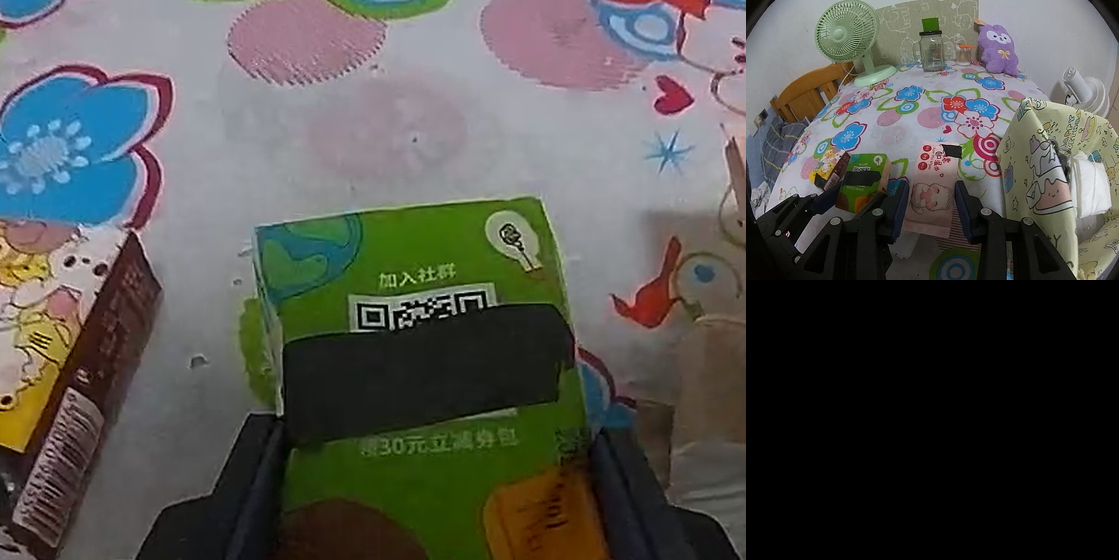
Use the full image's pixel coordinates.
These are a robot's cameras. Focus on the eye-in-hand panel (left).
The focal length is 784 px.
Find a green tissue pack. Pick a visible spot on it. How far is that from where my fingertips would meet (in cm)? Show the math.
Where the fingertips would meet: at (432, 439), depth ≈ 13.1 cm
Green tissue pack: at (426, 404), depth ≈ 11.0 cm
Ahead = object depth − fingertip depth = 11.0 − 13.1 = -2.1 cm
Right of the fingertips ≈ -0.1 cm
Down from the fingertips ≈ -1.1 cm
Distance = √(ahead² + right² + down²) = √((-2.1)² + (-0.1)² + (-1.1)²) = 2.4 cm
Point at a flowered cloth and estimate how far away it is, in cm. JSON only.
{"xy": [426, 10], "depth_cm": 26.1}
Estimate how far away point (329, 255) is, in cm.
12.7
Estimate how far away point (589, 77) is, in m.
0.239
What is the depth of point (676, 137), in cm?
22.1
